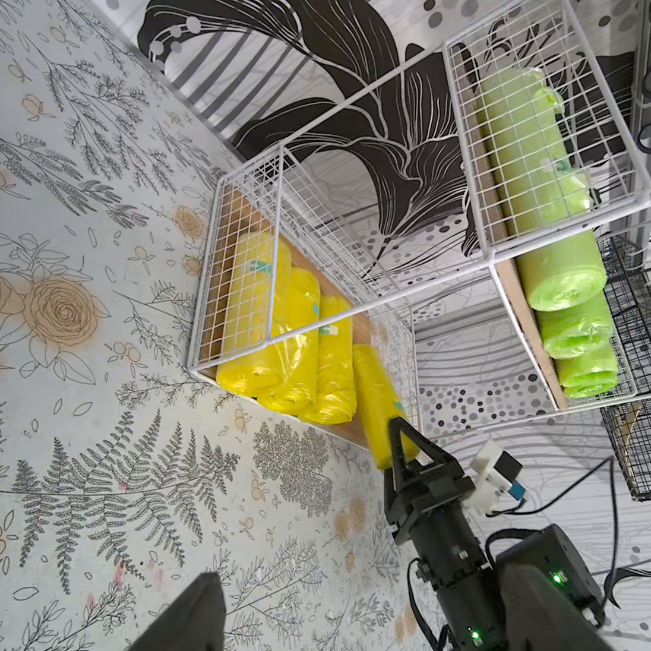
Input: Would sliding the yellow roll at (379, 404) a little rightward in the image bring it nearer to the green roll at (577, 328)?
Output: Yes.
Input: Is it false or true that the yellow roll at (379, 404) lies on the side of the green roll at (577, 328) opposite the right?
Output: True.
